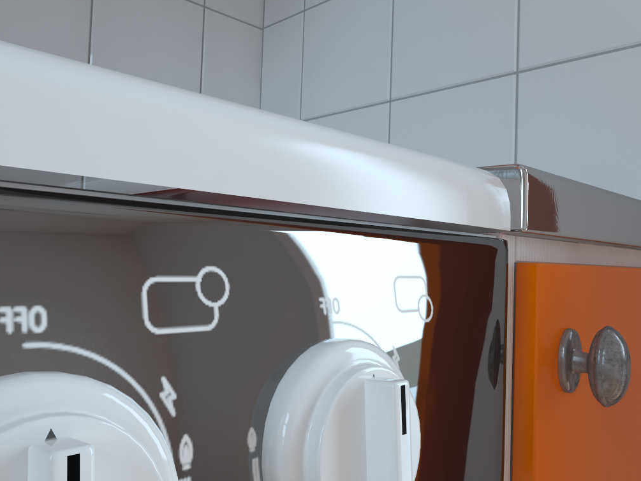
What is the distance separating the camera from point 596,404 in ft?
1.10

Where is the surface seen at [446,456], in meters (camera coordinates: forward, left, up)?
(0.21, -0.05, -0.08)

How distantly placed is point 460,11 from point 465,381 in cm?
62

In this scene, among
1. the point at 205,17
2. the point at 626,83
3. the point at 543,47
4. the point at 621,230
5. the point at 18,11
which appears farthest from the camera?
the point at 205,17

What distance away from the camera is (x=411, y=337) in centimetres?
20

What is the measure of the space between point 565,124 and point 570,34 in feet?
0.32

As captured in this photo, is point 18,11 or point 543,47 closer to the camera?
point 543,47

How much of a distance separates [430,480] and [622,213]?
0.25 metres

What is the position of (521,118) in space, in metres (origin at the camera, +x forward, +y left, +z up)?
(0.66, -0.23, 0.14)

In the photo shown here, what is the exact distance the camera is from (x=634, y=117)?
1.88ft

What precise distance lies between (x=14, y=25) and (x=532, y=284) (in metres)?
0.74

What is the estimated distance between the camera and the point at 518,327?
289 mm

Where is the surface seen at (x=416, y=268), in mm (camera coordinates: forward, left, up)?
(207, -35, -10)

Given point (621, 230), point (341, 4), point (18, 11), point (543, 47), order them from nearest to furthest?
point (621, 230)
point (543, 47)
point (18, 11)
point (341, 4)

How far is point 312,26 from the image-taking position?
0.92 meters

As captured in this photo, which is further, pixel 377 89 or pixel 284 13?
pixel 284 13

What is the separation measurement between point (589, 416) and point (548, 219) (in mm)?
123

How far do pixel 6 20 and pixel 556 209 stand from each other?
0.73 metres

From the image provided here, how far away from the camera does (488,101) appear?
688 mm

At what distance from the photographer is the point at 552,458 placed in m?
0.29

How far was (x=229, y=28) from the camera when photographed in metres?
0.97

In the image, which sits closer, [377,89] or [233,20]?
[377,89]

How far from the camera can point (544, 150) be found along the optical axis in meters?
0.64
